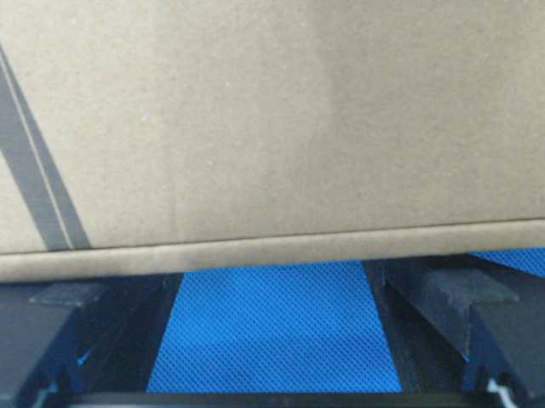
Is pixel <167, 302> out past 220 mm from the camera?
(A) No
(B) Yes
A
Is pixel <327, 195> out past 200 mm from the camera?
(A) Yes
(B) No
B
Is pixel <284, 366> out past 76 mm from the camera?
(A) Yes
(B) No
A
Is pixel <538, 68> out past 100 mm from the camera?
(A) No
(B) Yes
A
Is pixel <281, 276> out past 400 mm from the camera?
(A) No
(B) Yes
A
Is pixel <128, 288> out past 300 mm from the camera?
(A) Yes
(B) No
B
